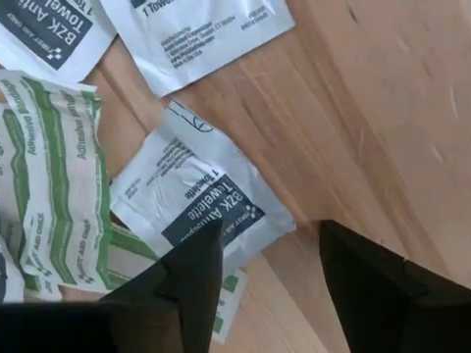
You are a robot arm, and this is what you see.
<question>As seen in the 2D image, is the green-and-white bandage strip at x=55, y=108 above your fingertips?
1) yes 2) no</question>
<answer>1)</answer>
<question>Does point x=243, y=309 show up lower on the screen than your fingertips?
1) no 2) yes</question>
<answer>2)</answer>
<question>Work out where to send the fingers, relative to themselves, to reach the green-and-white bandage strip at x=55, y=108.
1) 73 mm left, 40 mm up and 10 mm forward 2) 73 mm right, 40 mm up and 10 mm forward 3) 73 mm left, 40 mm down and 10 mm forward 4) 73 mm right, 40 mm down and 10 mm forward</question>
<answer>1)</answer>
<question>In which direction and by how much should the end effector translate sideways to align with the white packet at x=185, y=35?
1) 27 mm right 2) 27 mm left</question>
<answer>2)</answer>
